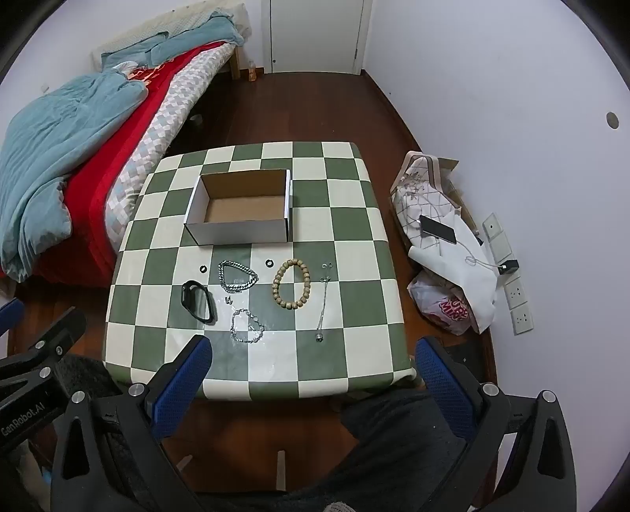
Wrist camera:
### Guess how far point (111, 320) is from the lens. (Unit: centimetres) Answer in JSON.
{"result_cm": 34.1}

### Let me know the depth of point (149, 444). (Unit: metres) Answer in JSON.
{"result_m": 0.040}

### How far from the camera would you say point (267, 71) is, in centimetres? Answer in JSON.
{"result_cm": 171.2}

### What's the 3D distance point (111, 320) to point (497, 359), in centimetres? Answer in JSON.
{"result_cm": 115.4}

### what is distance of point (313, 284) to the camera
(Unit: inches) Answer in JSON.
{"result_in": 15.8}

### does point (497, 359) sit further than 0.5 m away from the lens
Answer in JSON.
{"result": true}

